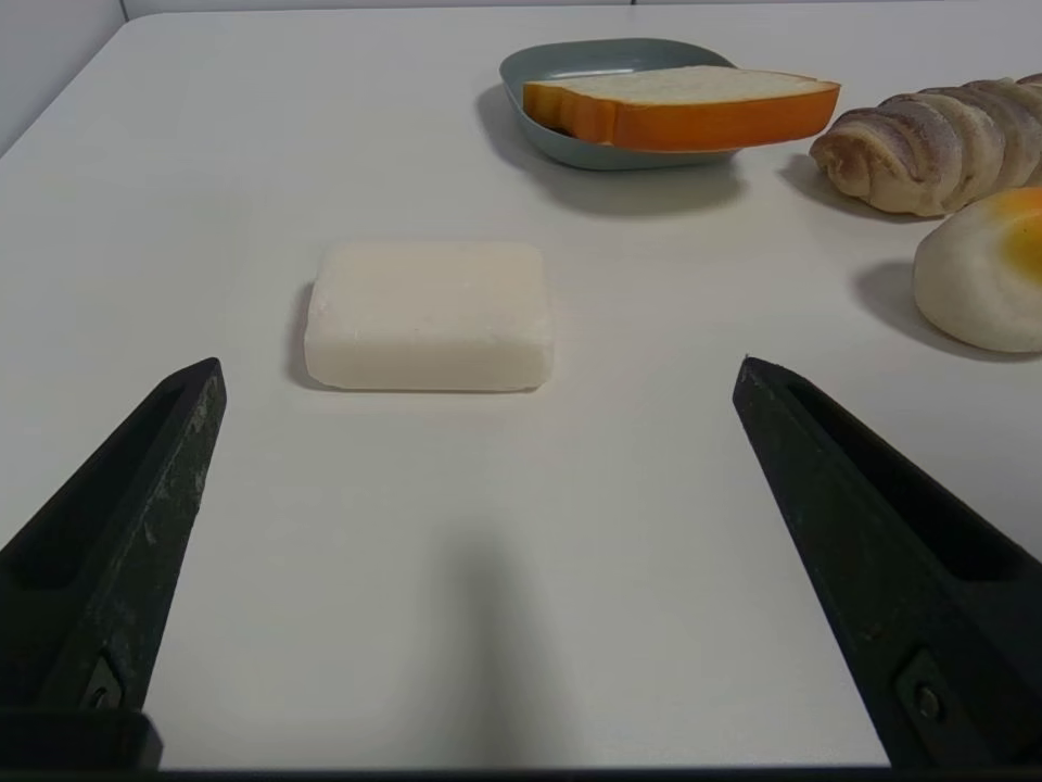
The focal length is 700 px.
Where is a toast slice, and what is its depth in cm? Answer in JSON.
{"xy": [684, 99], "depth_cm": 28.2}
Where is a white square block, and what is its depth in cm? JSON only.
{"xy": [430, 316], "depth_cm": 23.8}
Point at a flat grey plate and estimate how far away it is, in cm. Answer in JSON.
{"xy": [596, 54], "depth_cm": 42.1}
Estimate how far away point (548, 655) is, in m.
0.180
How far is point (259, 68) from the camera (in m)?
0.465
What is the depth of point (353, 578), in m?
0.197
